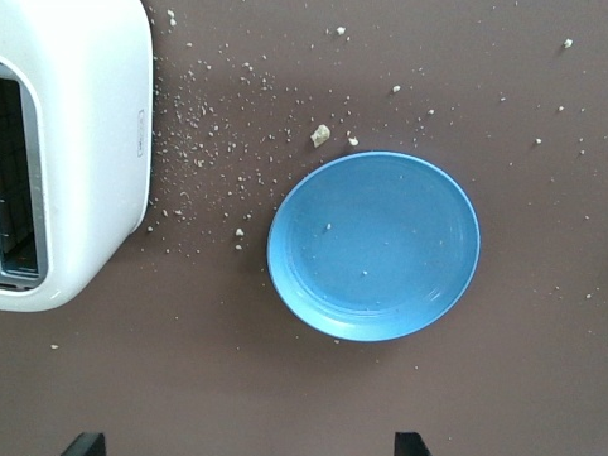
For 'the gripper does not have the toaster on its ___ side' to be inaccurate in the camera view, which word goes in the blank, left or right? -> left
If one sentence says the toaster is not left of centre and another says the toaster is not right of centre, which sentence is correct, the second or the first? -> the second
